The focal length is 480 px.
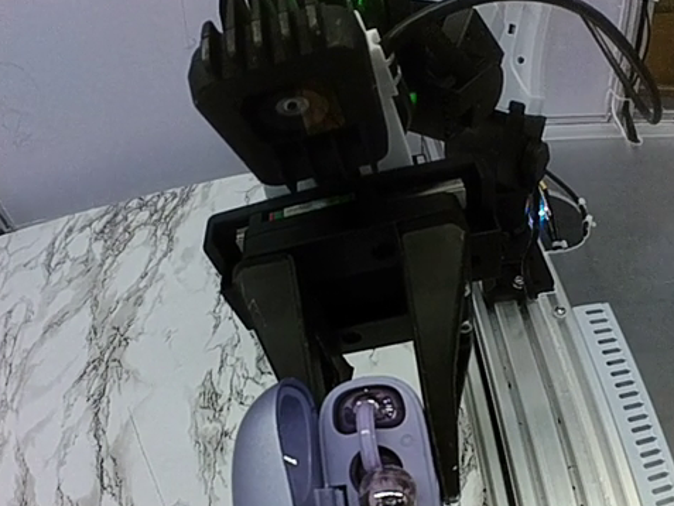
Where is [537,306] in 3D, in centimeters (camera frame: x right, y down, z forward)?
(17.9, 4.6, 39.9)

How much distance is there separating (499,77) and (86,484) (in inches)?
17.29

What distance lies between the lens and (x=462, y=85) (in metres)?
0.230

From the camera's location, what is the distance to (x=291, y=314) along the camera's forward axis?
134 mm

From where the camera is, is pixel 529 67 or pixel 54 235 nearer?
pixel 529 67

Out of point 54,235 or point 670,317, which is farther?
point 54,235

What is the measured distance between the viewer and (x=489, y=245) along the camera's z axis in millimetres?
161

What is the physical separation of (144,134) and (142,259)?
205 mm

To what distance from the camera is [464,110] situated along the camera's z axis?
239 millimetres

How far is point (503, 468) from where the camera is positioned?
30.5 cm

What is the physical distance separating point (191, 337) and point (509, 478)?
30.9 centimetres

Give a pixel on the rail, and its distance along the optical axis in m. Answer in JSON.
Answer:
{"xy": [588, 431], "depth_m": 0.306}

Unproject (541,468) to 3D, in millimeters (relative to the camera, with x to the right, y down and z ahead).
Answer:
(146, 155, 297)

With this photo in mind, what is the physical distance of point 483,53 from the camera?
0.238m

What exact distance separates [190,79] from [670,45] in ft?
9.293

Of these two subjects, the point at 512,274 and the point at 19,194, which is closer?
the point at 512,274

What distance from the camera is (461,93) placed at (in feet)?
0.743

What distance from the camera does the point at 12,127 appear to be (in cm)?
60.4
